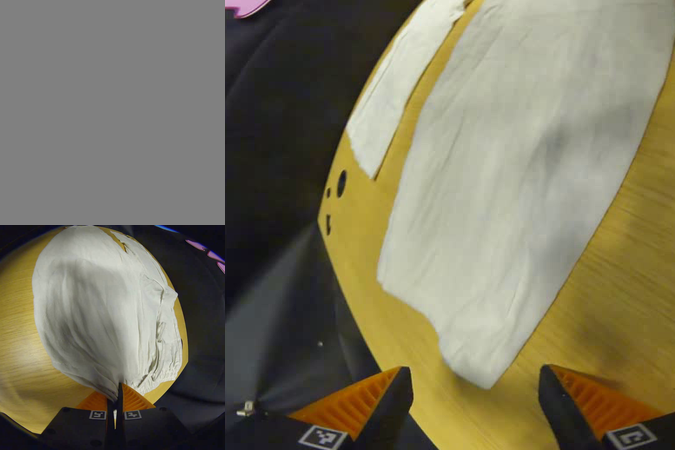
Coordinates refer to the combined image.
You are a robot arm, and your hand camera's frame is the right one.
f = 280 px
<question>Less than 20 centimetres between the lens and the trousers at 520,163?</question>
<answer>Yes.</answer>
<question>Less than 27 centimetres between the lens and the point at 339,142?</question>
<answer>No.</answer>
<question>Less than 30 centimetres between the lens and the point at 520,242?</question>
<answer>Yes.</answer>
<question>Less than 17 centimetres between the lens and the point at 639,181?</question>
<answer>Yes.</answer>
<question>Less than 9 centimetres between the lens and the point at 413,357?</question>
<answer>No.</answer>
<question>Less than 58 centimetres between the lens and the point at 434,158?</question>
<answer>Yes.</answer>
